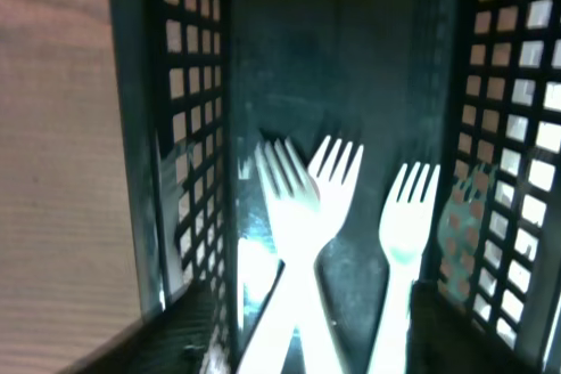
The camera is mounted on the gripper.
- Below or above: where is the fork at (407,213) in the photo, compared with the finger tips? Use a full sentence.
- In the photo, the fork at (407,213) is above the finger tips.
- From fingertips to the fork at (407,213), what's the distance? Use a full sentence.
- The distance from the fingertips to the fork at (407,213) is 0.105 m.
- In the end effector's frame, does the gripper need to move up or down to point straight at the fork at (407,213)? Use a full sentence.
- For pointing at the fork at (407,213), the required vertical shift in gripper coordinates is down.
